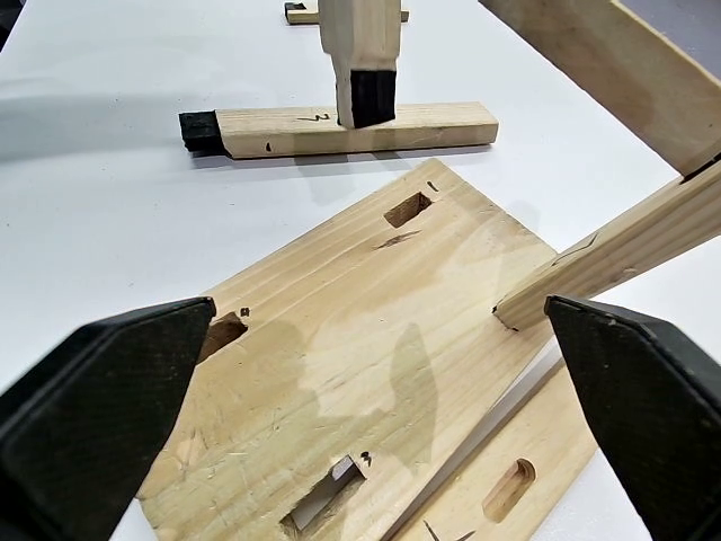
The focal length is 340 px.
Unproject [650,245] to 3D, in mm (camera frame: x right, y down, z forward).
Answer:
(99, -15, 121)

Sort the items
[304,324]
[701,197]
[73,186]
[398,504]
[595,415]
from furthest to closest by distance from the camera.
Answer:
[73,186] → [304,324] → [398,504] → [701,197] → [595,415]

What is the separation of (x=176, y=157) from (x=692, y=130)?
0.993ft

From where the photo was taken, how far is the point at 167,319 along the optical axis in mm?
78

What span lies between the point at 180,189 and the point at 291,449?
0.206m

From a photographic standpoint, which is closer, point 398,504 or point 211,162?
point 398,504

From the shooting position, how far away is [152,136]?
0.275 m

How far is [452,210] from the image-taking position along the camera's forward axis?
22.8cm

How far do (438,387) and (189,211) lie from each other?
0.671 ft

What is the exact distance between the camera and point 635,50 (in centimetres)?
10.6

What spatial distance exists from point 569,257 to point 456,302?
0.195ft

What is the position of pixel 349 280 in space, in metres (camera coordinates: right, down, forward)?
(-0.012, -0.005, 0.191)

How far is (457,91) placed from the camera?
34.4 cm

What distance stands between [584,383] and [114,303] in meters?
0.236

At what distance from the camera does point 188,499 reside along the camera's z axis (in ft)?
0.422

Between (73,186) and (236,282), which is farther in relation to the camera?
(73,186)

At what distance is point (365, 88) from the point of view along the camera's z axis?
0.152 m

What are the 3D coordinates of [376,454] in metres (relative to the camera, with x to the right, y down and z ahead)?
(0.002, 0.070, 0.145)

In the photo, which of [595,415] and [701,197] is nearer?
[595,415]

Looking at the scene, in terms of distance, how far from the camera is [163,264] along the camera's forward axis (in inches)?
8.59

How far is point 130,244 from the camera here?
22.3cm

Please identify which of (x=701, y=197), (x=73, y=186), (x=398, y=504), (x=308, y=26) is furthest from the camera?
(x=308, y=26)

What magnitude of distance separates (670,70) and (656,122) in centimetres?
1.5
